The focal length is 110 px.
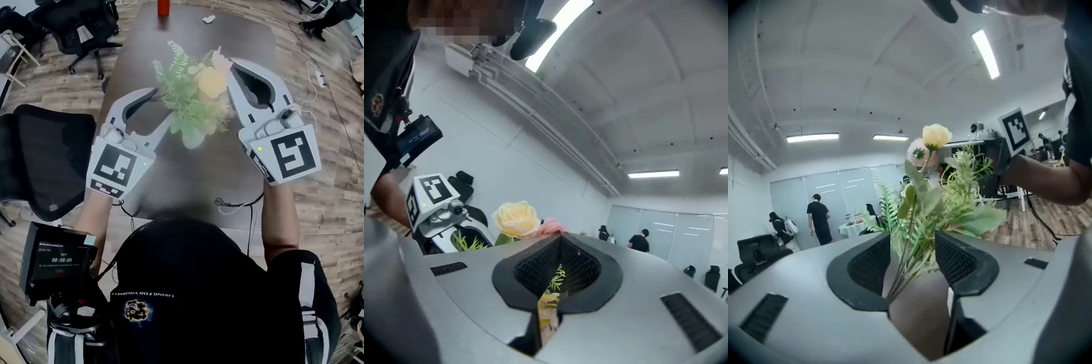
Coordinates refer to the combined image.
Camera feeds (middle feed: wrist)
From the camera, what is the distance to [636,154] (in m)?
2.411

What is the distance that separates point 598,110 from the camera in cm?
209.0

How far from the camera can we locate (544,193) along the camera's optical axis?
2649 mm

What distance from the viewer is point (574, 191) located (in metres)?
3.066

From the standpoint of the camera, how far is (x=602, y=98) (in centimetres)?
179.1

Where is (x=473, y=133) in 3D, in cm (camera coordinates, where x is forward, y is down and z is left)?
(196.3, -98.2, 152.6)

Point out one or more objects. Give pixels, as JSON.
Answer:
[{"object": "yellow rose", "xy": [517, 218]}]

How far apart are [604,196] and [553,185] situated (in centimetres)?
219.4

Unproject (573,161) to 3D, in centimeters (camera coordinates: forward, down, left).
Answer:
(312.2, -61.7, -84.2)

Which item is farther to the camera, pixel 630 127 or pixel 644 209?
pixel 644 209

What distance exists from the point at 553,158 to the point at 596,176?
53.67 inches

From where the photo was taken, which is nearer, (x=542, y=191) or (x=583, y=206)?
(x=542, y=191)

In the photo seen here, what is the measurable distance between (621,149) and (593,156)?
935 mm

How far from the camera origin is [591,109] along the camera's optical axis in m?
2.172

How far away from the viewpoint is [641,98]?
1253 millimetres

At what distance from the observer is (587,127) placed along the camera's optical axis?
257.7cm

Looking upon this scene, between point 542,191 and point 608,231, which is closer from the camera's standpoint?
point 542,191

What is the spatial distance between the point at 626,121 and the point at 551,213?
9.784ft
